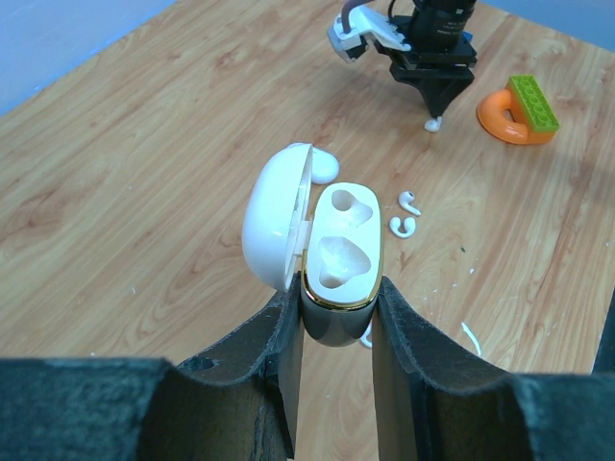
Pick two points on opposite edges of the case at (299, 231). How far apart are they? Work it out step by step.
Real size: about 4.2 cm
Endpoints: (251, 195), (377, 290)
Apparent size = sqrt((377 - 251)^2 + (290 - 195)^2) = 158 px
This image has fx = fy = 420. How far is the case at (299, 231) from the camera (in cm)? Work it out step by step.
Distance from the camera = focal length * real size / apparent size = 420 * 4.2 / 158 = 11.2 cm
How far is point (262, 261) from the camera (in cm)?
10.6
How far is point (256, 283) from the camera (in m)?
0.408
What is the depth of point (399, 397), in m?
0.085
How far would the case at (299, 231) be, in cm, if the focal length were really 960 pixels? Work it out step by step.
Distance from the camera = focal length * real size / apparent size = 960 * 4.2 / 158 = 25.5 cm
